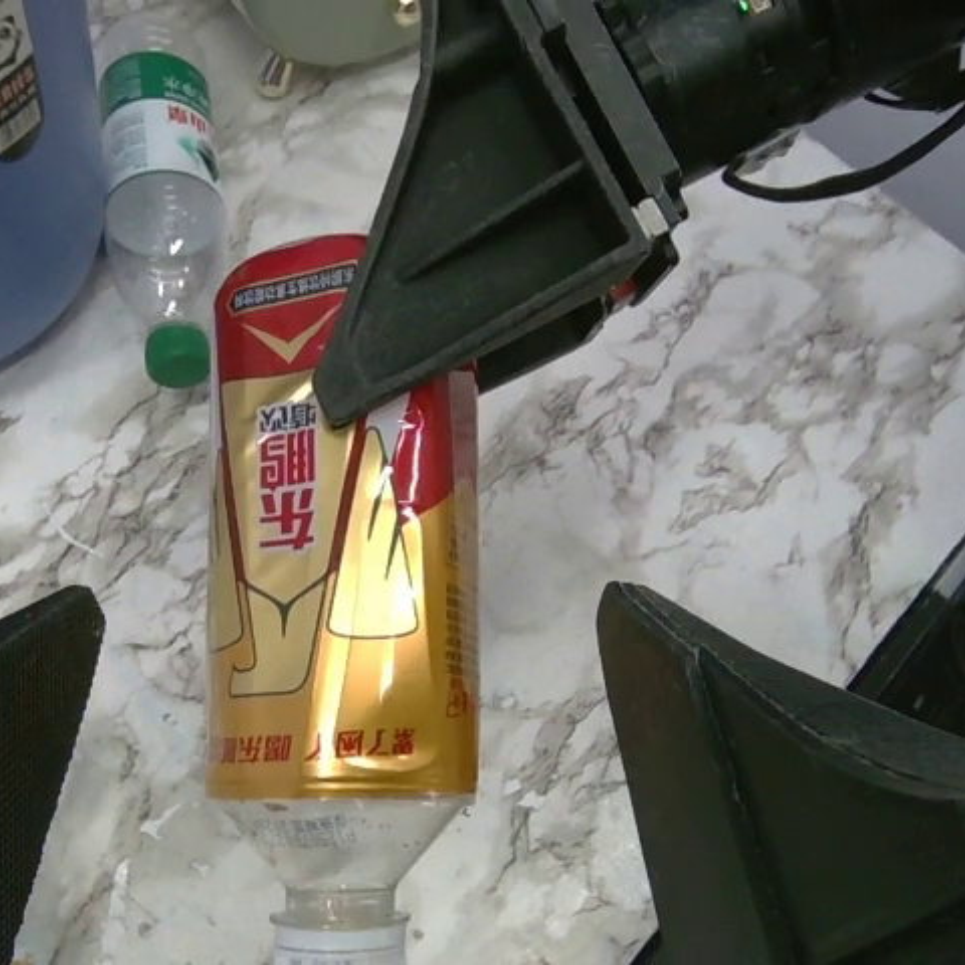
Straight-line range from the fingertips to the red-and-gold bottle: 4.4 centimetres.
